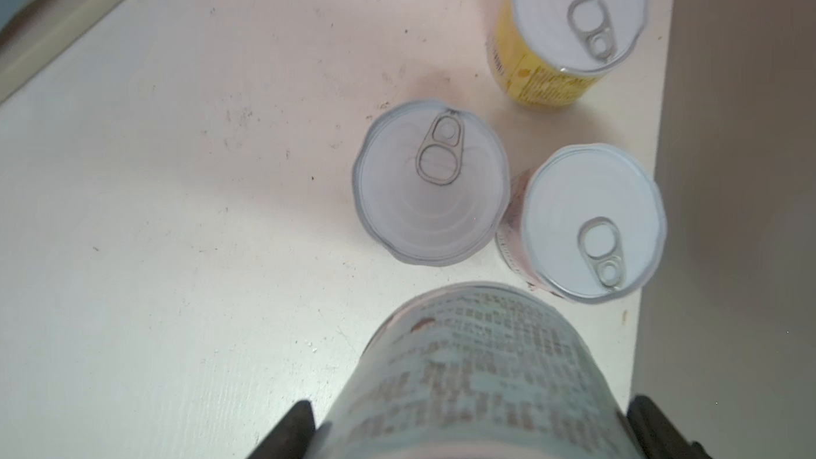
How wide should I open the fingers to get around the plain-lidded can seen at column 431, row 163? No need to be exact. My estimate is 7 centimetres.
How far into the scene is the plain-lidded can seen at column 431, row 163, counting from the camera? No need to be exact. About 19 centimetres from the camera.
